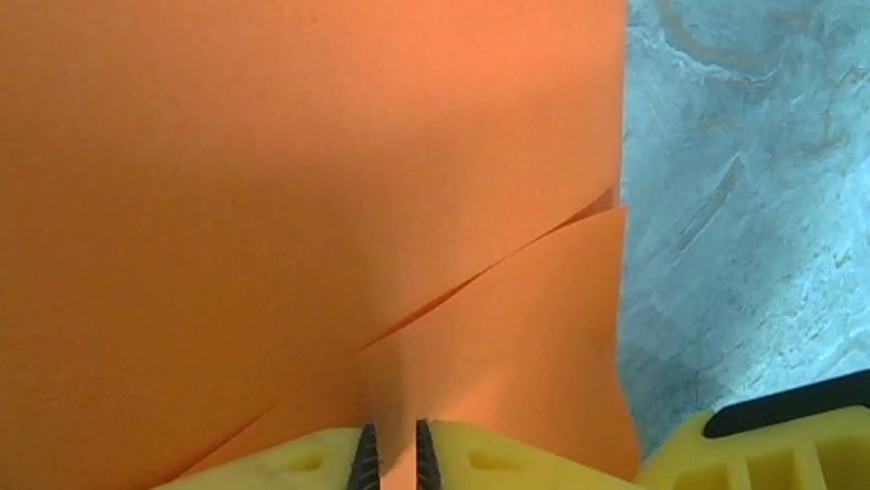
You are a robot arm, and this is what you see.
Lining my fingers up with the orange paper at <190, 48> takes a sideways move of 1.8 cm to the left.
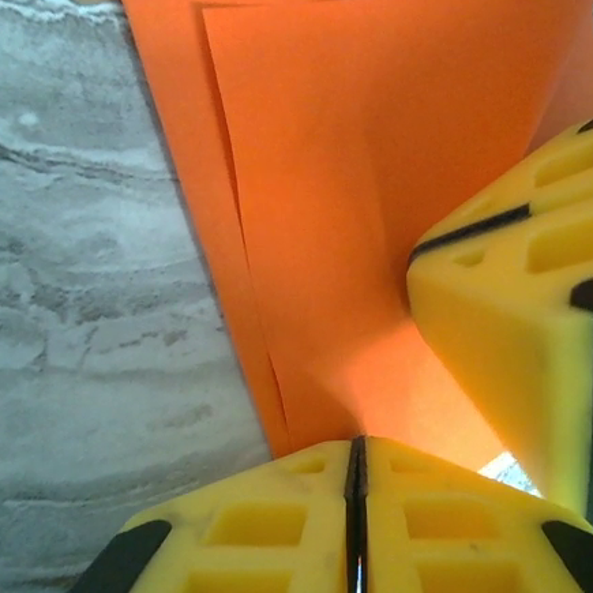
Lining my fingers up with the orange paper sheet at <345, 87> takes a sideways move of 0.2 cm to the left.
